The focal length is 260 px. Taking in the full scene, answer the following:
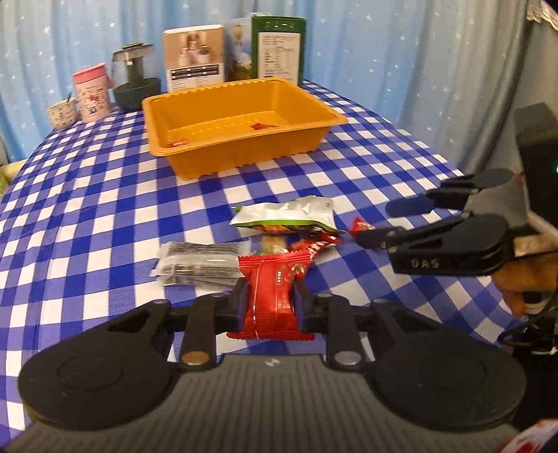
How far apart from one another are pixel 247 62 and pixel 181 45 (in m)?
0.155

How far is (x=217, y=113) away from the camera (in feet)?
1.452

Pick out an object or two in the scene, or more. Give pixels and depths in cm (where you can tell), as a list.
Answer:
- orange tray (241, 129)
- dark red wrapper (314, 244)
- red snack packet (276, 296): 13.7 cm
- checked worktop (87, 209): 27.6 cm

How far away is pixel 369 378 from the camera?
52 millimetres

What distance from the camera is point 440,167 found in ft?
1.287

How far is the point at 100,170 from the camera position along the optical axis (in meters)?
0.337

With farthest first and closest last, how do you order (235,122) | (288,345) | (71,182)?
(235,122), (71,182), (288,345)

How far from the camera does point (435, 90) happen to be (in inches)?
31.95

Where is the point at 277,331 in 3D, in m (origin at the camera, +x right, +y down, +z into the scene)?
(0.003, 0.060, 0.132)

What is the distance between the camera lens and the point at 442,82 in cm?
77.7

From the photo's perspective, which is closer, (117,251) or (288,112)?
(117,251)

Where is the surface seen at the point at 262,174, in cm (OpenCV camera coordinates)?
(-1.3, -6.0, 33.9)

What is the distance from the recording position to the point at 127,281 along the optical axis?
21.2cm

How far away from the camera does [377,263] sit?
0.241 meters

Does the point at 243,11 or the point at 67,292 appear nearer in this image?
the point at 67,292

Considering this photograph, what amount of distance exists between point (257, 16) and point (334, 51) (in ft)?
1.564

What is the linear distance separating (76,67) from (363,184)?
1024mm

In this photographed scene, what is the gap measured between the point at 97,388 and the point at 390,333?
8.1 cm
